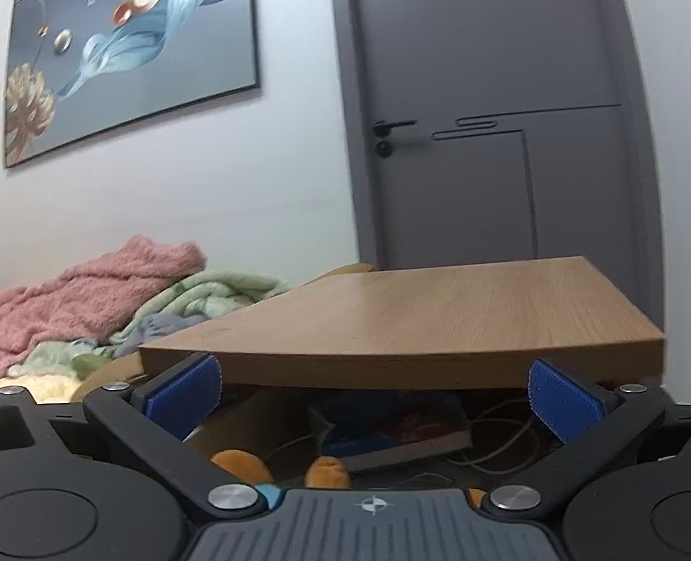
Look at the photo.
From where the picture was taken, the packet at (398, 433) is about 0.398 metres away.
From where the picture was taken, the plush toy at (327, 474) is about 0.317 metres away.
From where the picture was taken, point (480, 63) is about 1.321 metres away.
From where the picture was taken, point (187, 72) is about 1.525 metres away.
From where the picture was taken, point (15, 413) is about 0.072 metres away.
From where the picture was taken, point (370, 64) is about 1.412 metres away.
